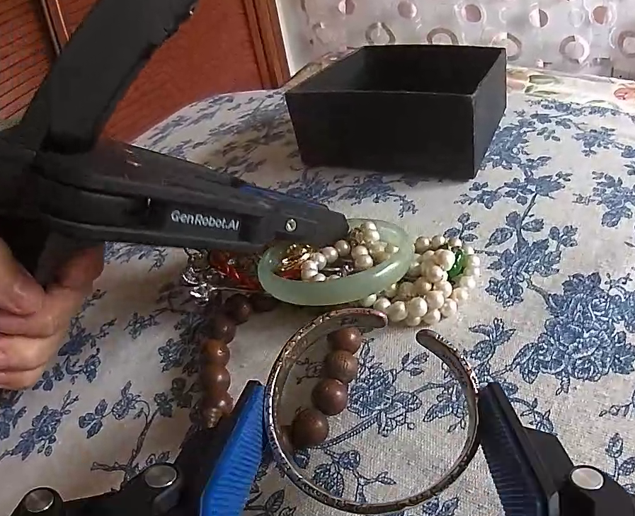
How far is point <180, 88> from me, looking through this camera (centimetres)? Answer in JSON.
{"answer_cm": 111.8}
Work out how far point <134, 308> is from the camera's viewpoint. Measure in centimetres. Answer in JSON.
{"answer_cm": 23.2}
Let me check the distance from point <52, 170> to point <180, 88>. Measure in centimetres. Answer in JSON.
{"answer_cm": 114.8}
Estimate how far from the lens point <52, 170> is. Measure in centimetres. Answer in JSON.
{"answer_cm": 10.9}
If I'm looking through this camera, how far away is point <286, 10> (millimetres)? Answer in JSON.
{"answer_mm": 2168}
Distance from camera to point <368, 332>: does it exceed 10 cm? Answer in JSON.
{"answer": true}
